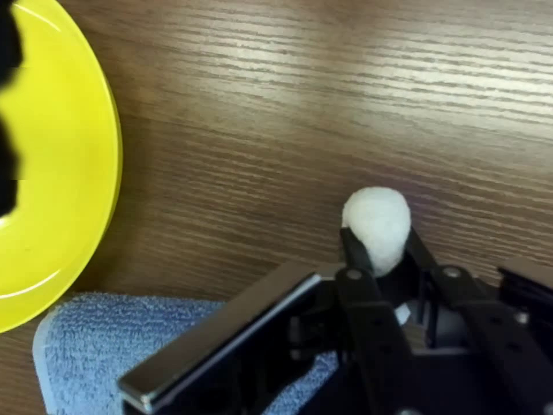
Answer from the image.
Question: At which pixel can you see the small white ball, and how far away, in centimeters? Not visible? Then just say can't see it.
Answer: x=378, y=212, 15.4 centimeters

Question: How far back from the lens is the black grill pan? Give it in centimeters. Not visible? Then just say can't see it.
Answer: can't see it

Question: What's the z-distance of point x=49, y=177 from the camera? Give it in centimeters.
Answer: 23.3 centimeters

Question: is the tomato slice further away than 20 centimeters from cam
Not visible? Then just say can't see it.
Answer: can't see it

